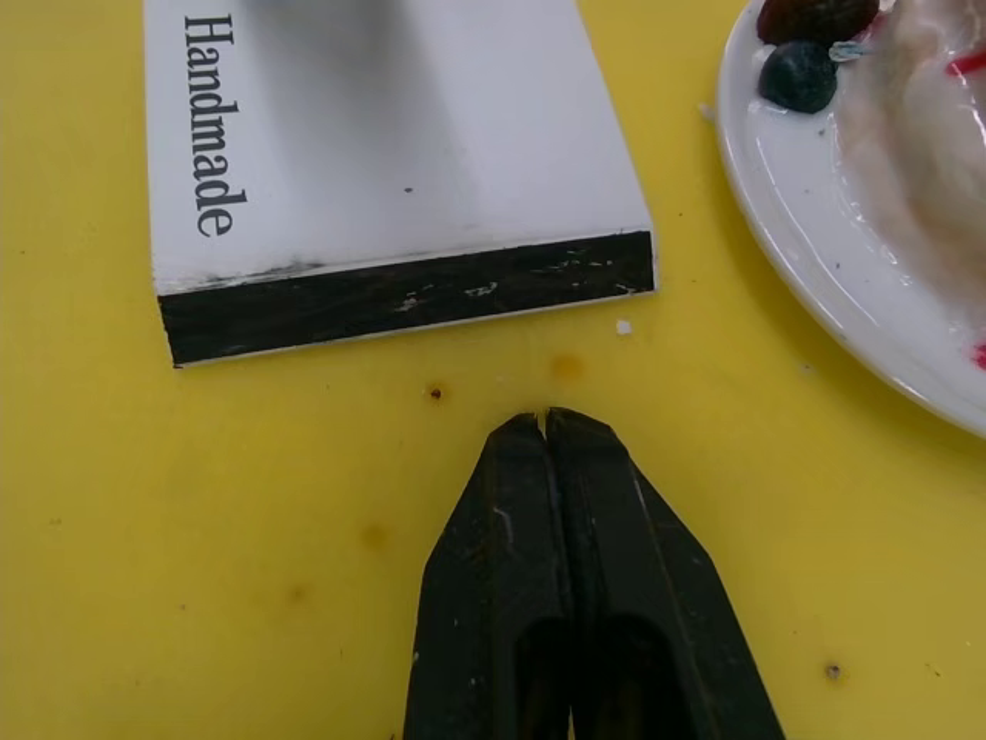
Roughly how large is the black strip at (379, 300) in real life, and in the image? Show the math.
Physical size ≈ 8.3 cm
Endpoints: (166, 330), (651, 263)
Apparent size = √((651 − 166)² + (330 − 263)²) = 490 px
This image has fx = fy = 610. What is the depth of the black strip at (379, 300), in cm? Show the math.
Depth = focal length × physical size ÷ apparent size = 610 × 8.3 ÷ 490 = 10.3 cm
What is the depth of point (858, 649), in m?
0.096
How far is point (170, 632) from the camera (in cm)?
8.8
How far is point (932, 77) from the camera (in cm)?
9.2
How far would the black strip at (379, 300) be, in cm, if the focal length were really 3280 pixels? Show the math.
Depth = focal length × physical size ÷ apparent size = 3280 × 8.3 ÷ 490 = 55.6 cm
